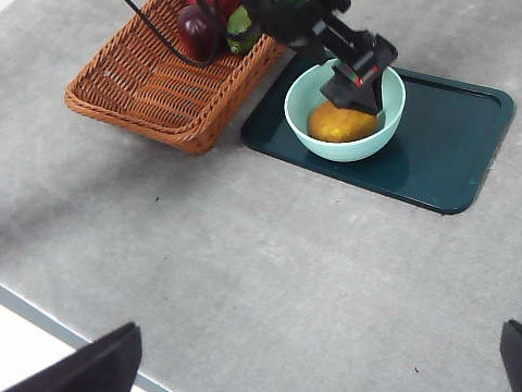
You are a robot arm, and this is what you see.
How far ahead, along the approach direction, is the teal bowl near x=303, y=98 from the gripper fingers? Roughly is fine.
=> 41 centimetres
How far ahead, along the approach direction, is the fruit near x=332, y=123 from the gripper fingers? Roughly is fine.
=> 38 centimetres
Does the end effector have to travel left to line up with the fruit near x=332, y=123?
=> no
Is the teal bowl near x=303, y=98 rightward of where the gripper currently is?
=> no
